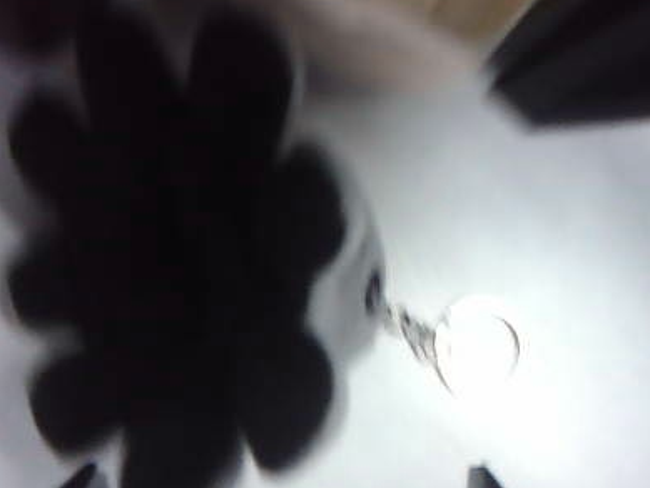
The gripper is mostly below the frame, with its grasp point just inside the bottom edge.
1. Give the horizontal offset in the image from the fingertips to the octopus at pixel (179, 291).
left 0.023 metres
